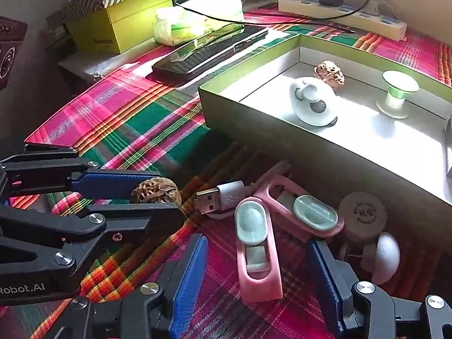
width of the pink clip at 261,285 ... 0.017 m
